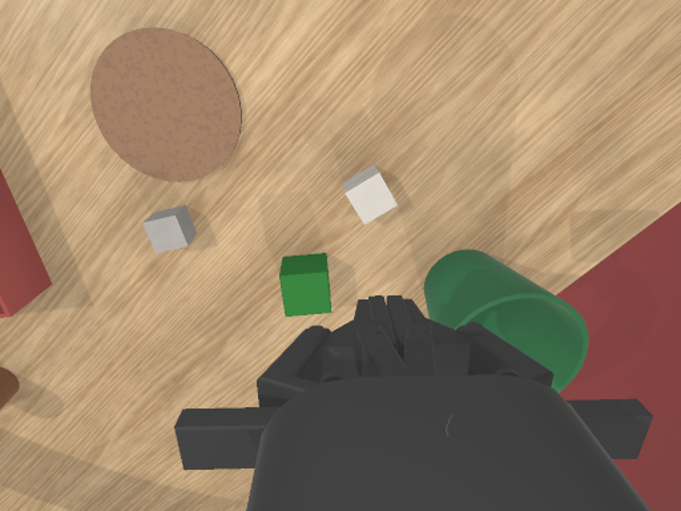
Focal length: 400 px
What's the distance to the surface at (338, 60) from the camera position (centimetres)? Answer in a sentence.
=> Its depth is about 23.9 centimeters.
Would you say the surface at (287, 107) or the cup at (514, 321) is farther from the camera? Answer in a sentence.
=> The cup at (514, 321) is more distant.
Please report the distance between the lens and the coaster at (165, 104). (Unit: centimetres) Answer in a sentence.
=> That's 24.0 centimeters.
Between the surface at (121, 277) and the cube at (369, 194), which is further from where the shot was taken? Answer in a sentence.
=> The surface at (121, 277) is further.
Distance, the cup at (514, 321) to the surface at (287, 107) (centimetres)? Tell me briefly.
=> Around 21.3 centimeters, point to point.
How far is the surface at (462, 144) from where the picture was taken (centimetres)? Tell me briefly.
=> Approximately 26.4 centimeters.
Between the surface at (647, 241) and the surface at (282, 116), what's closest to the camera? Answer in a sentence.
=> The surface at (282, 116) is closer.
